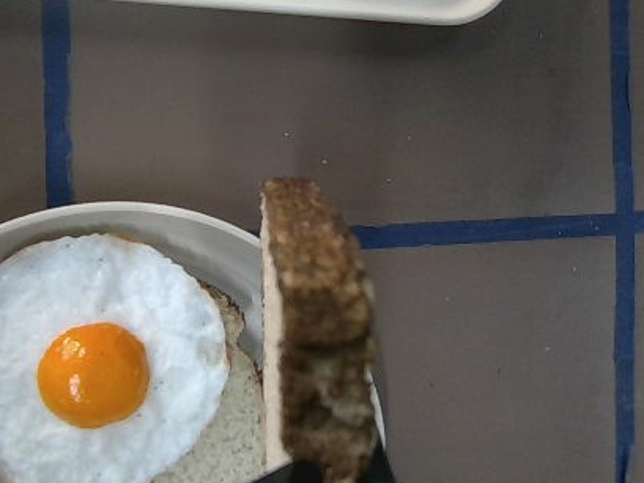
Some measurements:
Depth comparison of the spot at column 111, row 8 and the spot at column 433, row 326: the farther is the spot at column 433, row 326.
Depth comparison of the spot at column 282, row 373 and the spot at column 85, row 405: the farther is the spot at column 85, row 405.
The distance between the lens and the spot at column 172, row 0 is 263 millimeters.
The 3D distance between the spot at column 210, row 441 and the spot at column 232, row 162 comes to 104 millimeters.
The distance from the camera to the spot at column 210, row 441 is 268 millimeters.
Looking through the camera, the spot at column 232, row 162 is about 282 millimeters away.
